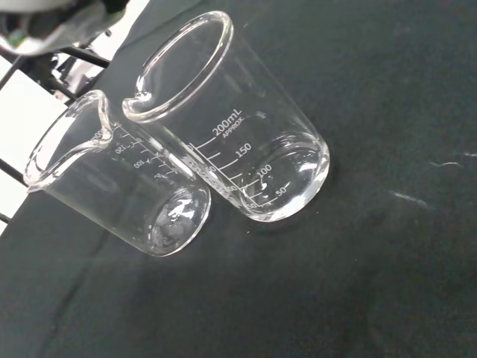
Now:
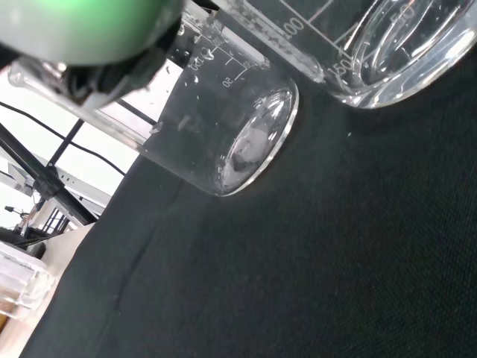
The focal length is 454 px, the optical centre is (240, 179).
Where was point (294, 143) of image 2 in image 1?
[210, 229]
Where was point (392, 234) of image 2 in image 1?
[276, 291]
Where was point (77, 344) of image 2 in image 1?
out of view
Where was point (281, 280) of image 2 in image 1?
[216, 313]
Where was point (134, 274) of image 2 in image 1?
[69, 311]
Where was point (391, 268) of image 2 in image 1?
[277, 307]
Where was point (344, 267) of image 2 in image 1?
[253, 306]
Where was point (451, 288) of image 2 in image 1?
[301, 315]
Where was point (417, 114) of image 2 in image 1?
[284, 230]
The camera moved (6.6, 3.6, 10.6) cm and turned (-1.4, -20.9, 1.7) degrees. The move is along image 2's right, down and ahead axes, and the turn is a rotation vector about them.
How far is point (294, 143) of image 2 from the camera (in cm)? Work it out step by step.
Match in image 1: (210, 229)
Lens distortion: small
Corrected for the turn = (210, 229) rotated by (1.4, 20.9, -1.7) degrees = (381, 218)
Disparity in x = 381 - 294 = 87 px
Pixels from centre = 381 - 240 = 141 px
Depth = (focal length × move right - pixels from centre × move ahead) / disparity = (454 × 6.6 - 141 × 10.6) / 87 = (2996.4 - 1494.6) / 87 = 1501.8 / 87 = 17.3 cm
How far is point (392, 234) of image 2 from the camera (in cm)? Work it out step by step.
Match in image 1: (276, 291)
Lens distortion: small
Corrected for the turn = (276, 291) rotated by (1.4, 20.9, -1.7) degrees = (459, 286)
Disparity in x = 459 - 392 = 67 px
Pixels from centre = 459 - 240 = 219 px
Depth = (focal length × move right - pixels from centre × move ahead) / disparity = (454 × 6.6 - 219 × 10.6) / 67 = (2996.4 - 2321.4) / 67 = 675 / 67 = 10.1 cm
